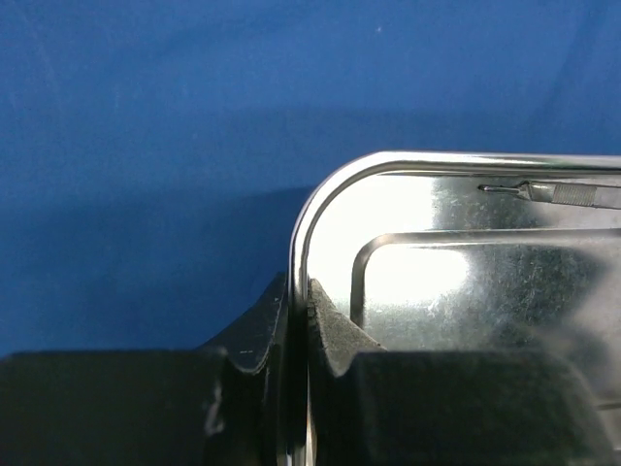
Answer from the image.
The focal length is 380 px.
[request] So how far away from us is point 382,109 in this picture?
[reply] Point 382,109 sits about 193 mm away.
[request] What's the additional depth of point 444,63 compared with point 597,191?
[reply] My estimate is 27 mm.
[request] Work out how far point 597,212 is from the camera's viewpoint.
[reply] Approximately 174 mm.
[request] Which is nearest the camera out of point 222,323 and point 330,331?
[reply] Point 330,331, it seems.
